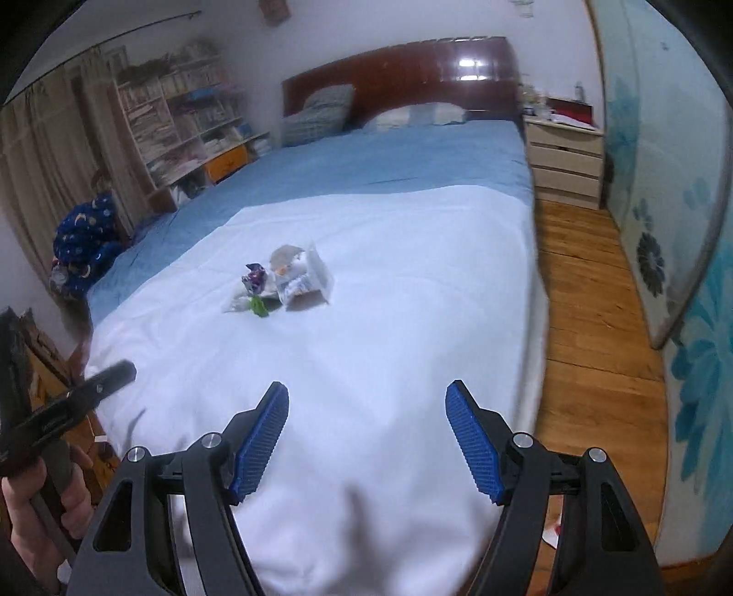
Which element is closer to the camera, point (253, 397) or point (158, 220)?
point (253, 397)

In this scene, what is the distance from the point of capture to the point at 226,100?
5.893ft

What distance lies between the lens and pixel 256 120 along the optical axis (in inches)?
82.89

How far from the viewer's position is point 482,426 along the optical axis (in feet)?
0.269

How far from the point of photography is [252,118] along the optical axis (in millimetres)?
2094

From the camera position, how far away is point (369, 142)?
3.766 feet

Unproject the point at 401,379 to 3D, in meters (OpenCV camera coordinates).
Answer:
(0.030, 0.062, 0.248)

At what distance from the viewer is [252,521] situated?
0.165 metres

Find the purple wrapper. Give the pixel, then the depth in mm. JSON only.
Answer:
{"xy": [256, 277], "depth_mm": 409}

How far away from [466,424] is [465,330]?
0.656 feet

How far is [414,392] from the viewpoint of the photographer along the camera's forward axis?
0.777 ft

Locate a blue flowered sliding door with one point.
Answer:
(677, 183)

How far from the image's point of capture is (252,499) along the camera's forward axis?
0.178 meters

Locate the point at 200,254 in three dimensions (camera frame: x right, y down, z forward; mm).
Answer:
(-425, -143, 610)

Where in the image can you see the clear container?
(304, 274)

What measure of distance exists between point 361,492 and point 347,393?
3.62 inches

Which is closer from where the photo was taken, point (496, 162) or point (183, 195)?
point (496, 162)

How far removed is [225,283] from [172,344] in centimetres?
15.3

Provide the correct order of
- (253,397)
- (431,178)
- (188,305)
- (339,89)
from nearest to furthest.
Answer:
(253,397), (188,305), (431,178), (339,89)

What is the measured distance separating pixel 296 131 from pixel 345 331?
186.9cm
